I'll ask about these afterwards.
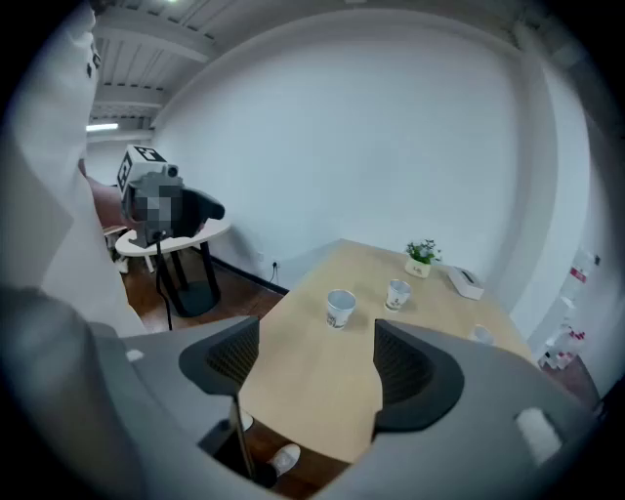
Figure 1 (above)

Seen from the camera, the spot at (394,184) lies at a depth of 30 inches.
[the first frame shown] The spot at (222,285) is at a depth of 63 inches.
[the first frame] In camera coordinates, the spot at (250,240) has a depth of 60 inches.
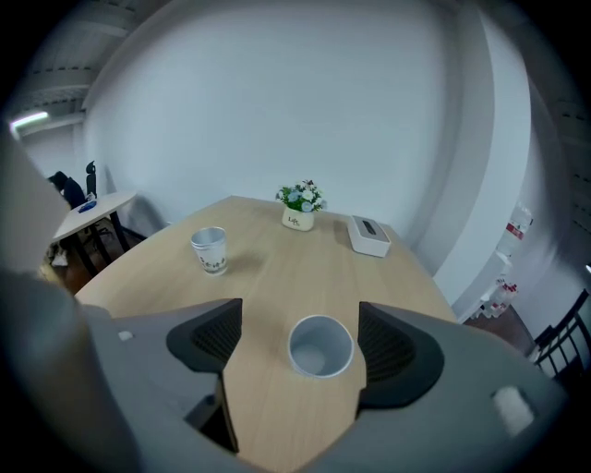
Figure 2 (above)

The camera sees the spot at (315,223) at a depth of 24 inches.
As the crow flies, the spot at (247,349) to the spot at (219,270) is 7 inches.
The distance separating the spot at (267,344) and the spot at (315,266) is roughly 9 inches.
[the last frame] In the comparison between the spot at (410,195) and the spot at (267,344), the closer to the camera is the spot at (267,344).
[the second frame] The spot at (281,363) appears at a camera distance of 7 inches.
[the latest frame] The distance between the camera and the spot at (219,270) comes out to 11 inches.
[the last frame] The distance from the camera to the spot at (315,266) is 15 inches.
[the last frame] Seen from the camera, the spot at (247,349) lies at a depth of 7 inches.
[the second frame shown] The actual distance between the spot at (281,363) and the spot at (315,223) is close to 21 inches.
